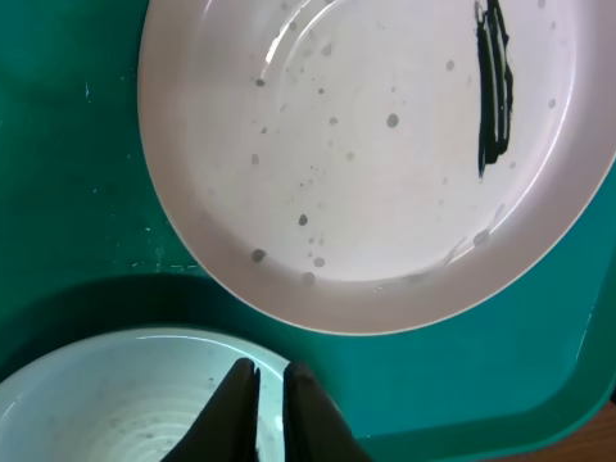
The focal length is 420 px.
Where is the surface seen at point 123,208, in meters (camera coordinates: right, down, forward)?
(-0.073, -0.009, 0.159)

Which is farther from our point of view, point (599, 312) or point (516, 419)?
point (516, 419)

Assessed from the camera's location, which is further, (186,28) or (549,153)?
(549,153)

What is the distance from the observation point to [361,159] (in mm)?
171

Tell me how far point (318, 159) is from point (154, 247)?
0.08 meters

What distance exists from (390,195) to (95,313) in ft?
0.45

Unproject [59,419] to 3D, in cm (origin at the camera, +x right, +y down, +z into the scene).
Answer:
(-11.3, 8.6, 17.9)

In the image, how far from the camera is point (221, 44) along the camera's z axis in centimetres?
14.2

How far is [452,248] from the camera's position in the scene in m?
0.20

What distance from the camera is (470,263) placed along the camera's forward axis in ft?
0.65

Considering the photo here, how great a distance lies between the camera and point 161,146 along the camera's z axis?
143mm

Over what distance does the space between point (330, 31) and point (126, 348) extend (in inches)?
5.94

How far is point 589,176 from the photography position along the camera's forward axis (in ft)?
0.60

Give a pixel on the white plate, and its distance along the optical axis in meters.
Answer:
[372,168], 0.173 meters

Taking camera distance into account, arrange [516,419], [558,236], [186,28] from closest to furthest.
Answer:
[186,28] < [558,236] < [516,419]

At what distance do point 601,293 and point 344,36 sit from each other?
0.20 metres

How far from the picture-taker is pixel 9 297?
0.16 metres

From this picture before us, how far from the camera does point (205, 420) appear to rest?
6.4 cm
